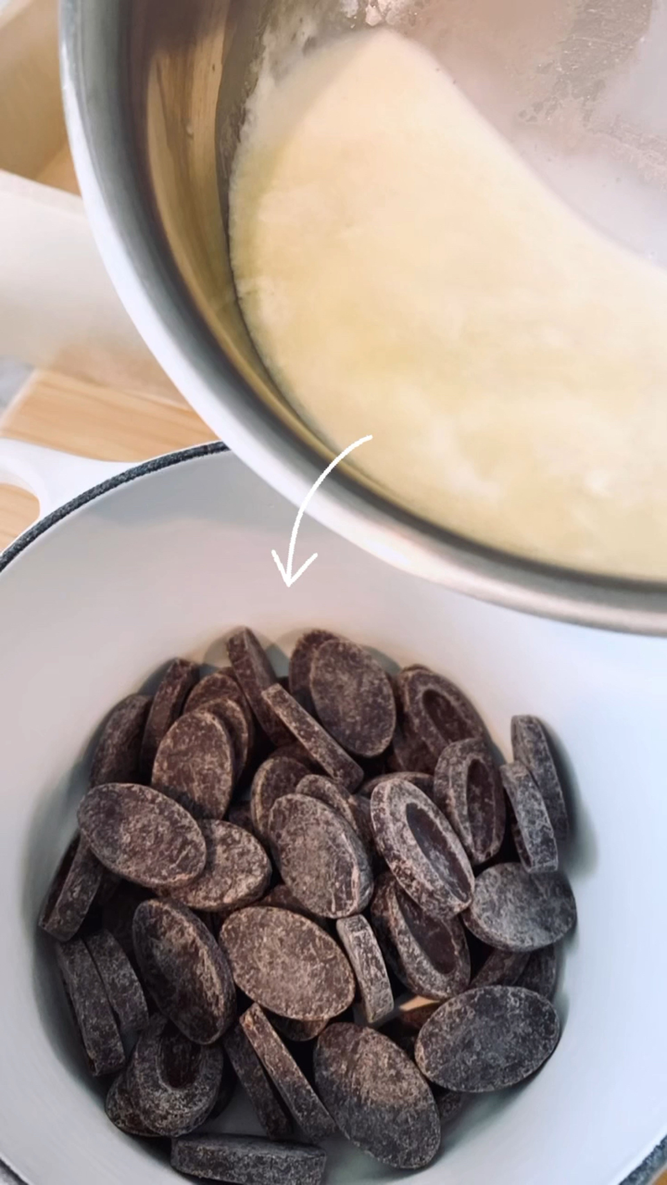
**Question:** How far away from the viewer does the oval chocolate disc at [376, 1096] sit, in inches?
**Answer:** 8.7 in

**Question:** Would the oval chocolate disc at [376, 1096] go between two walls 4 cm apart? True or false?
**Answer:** True

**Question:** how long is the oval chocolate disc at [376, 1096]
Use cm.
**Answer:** 2.9 cm

